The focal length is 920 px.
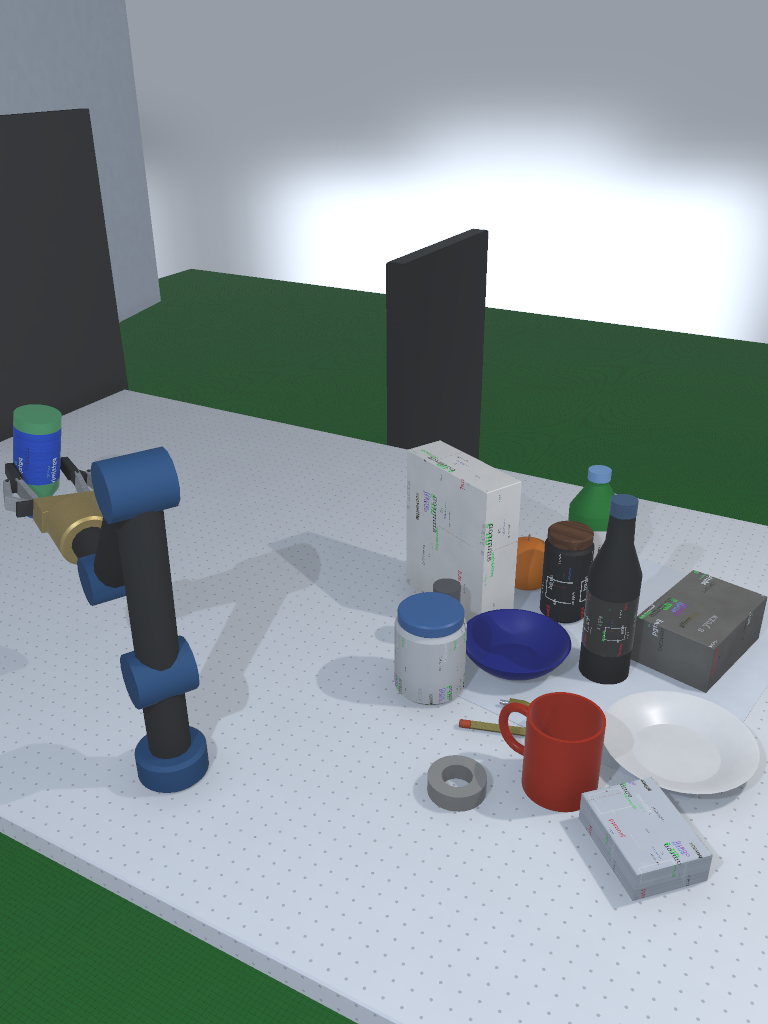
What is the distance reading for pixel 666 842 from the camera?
837mm

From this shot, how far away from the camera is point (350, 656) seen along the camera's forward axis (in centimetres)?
115.1

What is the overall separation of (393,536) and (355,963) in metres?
0.74

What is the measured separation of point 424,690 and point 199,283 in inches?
232.28

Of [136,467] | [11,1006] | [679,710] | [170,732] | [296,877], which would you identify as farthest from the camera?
[11,1006]

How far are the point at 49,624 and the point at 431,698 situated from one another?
1.735ft

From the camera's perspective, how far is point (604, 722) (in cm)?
90.2

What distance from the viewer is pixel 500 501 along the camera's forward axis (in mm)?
1112

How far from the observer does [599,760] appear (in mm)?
908

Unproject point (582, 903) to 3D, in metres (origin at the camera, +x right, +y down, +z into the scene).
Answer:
(0.177, 0.349, 0.820)

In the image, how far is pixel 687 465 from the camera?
3.67 m

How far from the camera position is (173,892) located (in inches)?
32.82

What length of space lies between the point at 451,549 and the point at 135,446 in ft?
2.68

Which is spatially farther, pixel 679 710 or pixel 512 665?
pixel 512 665

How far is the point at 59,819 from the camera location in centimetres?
91.3

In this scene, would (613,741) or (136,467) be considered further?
(613,741)

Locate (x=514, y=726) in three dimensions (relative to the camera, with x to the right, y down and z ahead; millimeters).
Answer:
(144, 237, 1017)
